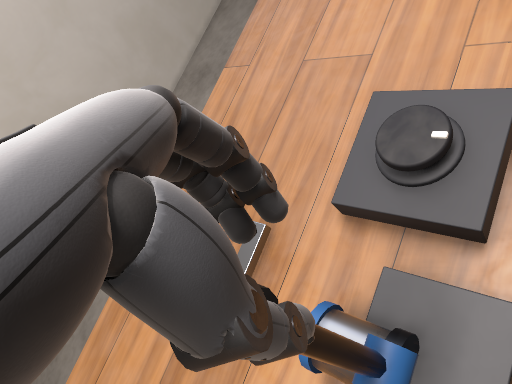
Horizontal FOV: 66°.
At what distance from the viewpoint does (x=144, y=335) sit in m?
0.66

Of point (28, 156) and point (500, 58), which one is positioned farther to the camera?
point (500, 58)

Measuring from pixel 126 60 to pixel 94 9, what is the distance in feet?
0.99

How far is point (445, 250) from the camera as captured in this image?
0.45m

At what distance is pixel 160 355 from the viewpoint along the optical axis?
61.9 centimetres

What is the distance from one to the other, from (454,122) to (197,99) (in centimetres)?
203.6

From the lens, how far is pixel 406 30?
0.63m

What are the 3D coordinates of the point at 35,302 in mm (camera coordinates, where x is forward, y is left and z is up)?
(60, 34, -17)

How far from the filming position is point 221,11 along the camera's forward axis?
2.67 metres

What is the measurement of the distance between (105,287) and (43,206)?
29 millimetres

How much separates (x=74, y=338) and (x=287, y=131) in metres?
1.86

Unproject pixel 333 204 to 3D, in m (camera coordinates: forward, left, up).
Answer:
(0.521, -0.103, -0.017)

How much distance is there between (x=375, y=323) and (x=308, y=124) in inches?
13.75

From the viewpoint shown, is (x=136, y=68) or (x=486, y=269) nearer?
(x=486, y=269)

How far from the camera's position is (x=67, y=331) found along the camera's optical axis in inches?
2.69

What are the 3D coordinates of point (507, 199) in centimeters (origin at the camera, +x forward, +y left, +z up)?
(43.9, -28.2, -0.8)

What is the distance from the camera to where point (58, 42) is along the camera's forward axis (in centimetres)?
200.6

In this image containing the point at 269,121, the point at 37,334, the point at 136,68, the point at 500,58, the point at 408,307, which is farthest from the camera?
the point at 136,68

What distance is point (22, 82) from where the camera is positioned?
191.2 cm

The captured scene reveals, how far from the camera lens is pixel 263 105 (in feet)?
2.46

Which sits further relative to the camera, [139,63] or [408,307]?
[139,63]

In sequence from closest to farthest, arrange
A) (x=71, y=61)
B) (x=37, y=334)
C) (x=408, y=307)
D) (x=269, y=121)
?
(x=37, y=334) < (x=408, y=307) < (x=269, y=121) < (x=71, y=61)

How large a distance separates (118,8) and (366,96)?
2.06 meters
